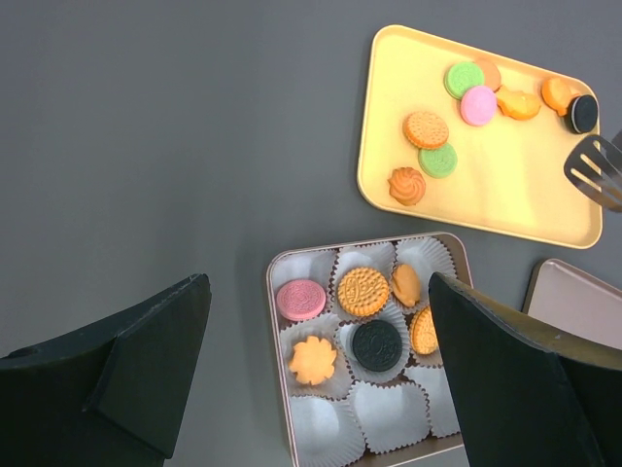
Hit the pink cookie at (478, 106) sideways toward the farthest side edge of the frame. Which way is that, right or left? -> Left.
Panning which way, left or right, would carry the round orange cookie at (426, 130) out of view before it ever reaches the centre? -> Left.
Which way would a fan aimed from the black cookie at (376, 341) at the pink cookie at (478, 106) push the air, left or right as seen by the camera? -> Right.
